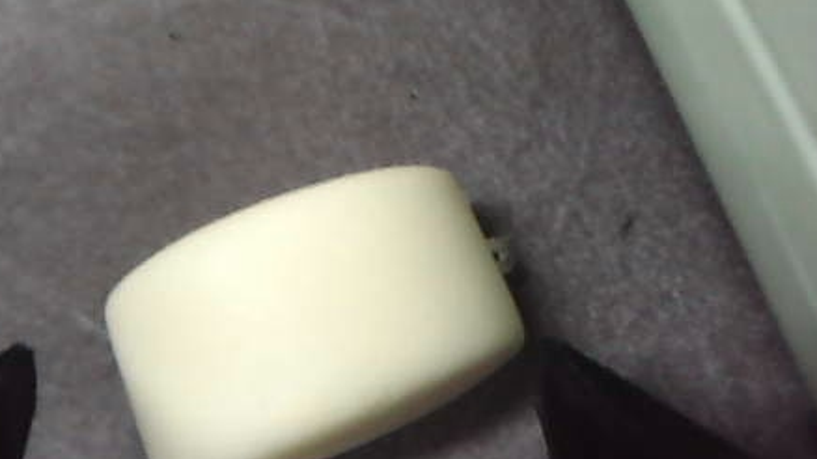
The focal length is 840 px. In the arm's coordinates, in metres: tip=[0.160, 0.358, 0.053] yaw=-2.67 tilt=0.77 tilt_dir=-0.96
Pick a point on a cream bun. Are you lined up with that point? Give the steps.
Cream bun: at (319, 331)
Going straight down, the gripper lands at: (292, 371)
Offset right in the image ≈ 0.004 m
Offset up in the image ≈ 0.004 m
Image right, in the arm's axes = (cos(yaw), sin(yaw)) = (cos(-2.67), sin(-2.67)) = (-0.891, -0.454)
Image up, in the arm's axes = (-sin(yaw), cos(yaw)) = (0.454, -0.891)
Move = offset right · image right + offset up · image up = 0.004 · (-0.891, -0.454) + 0.004 · (0.454, -0.891) = (-0.002, -0.005) m
Goal = tip + move = (0.160, 0.358) + (-0.002, -0.005) = (0.158, 0.353) m
Length of the move = √((-0.002)² + (-0.005)²) = 0.005 m
Lined up (within 0.02 m)? 0.005 < 0.02, so yes
